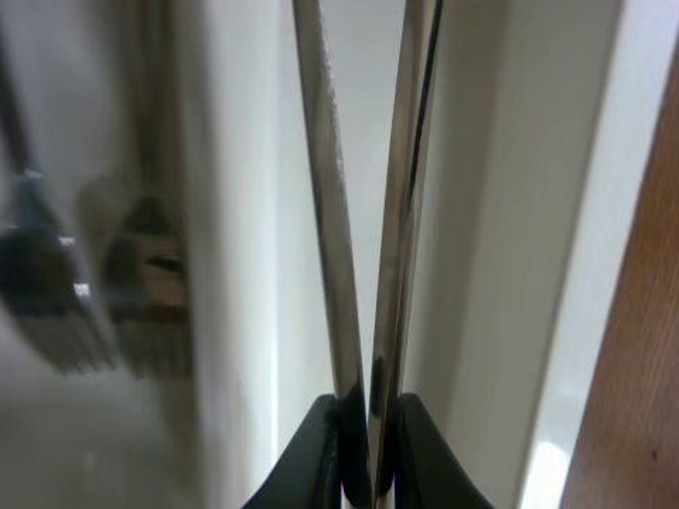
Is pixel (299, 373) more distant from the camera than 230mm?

No

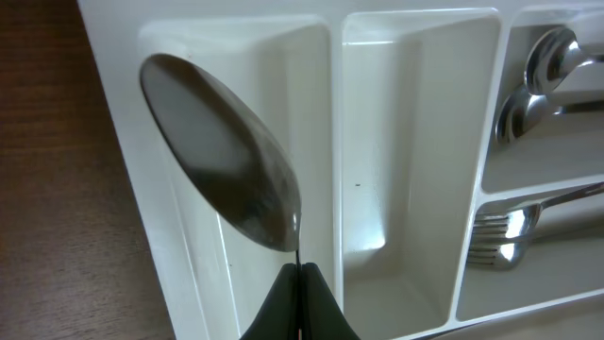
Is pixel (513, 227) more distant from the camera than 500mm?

No

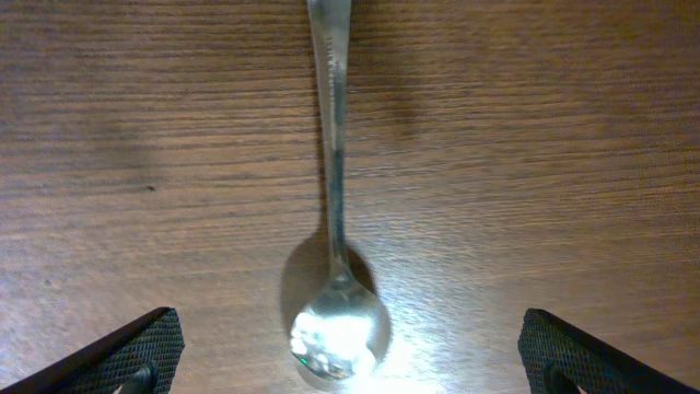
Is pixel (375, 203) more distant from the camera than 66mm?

Yes

